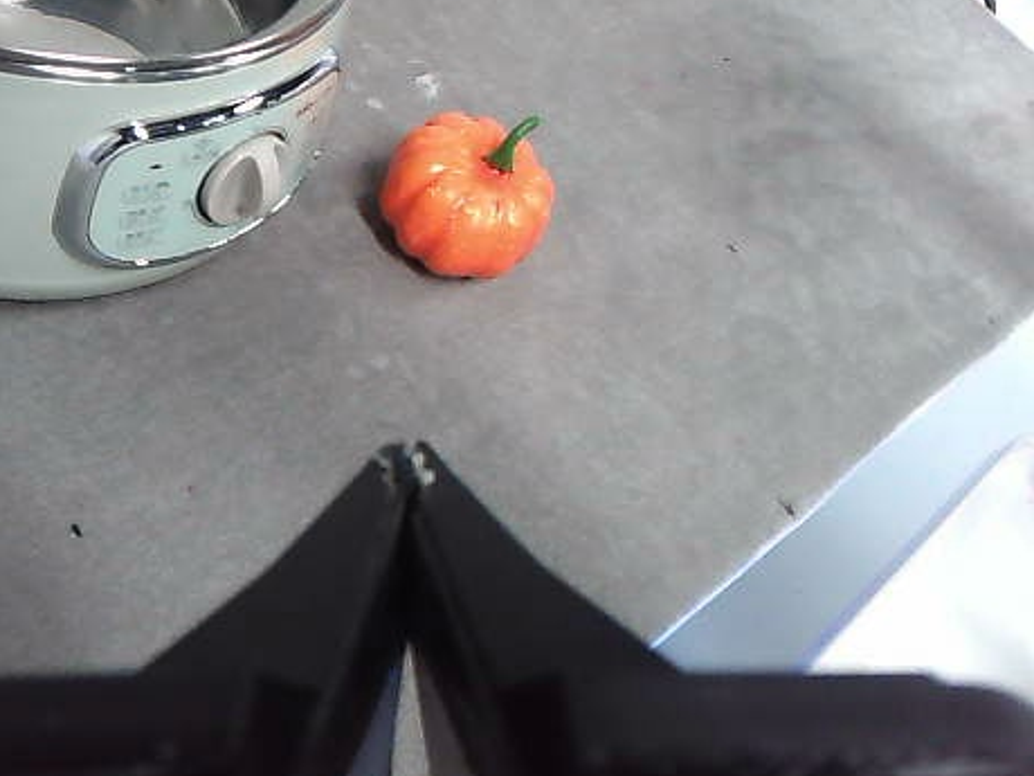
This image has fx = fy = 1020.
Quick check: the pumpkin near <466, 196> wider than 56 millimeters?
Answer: yes
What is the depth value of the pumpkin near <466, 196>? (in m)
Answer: Looks like 0.470 meters.
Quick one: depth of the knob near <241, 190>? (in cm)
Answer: That's 38.2 centimeters.
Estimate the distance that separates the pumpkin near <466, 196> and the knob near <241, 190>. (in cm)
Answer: 12.5 centimeters or so.
